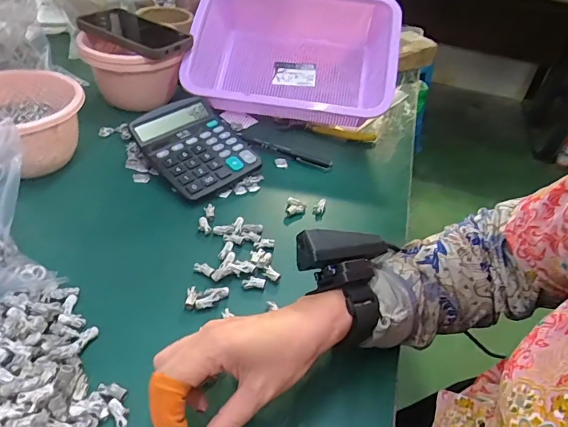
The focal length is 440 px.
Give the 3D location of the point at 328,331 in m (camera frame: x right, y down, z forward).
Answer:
(0.032, 0.084, 0.313)

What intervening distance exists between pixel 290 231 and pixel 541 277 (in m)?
0.257

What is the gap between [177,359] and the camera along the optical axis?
0.286 m

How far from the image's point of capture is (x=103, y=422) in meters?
0.323

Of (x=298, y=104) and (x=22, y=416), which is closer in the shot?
(x=22, y=416)

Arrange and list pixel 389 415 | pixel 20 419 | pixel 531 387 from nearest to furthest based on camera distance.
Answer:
pixel 531 387 < pixel 20 419 < pixel 389 415

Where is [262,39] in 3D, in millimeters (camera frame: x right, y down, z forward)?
(-37, -303, 760)

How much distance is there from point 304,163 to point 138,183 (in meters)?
0.222

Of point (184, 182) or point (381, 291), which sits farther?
point (184, 182)

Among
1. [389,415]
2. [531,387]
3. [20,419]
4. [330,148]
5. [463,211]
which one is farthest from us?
[463,211]

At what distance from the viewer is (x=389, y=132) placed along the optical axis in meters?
0.709

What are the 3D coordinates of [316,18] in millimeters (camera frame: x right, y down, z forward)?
(54, -325, 731)

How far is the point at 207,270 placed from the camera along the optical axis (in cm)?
44.0

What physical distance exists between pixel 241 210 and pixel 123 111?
0.961 ft

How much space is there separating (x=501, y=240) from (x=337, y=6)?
20.00 inches

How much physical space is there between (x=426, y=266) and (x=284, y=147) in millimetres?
315

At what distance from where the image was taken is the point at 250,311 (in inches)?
16.50

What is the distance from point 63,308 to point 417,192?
69.35 inches

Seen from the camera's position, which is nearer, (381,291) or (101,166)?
(381,291)

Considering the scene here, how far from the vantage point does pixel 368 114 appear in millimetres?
610

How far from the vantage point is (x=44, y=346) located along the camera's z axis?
0.354 m

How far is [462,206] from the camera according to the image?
77.23 inches

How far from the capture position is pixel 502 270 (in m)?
0.374
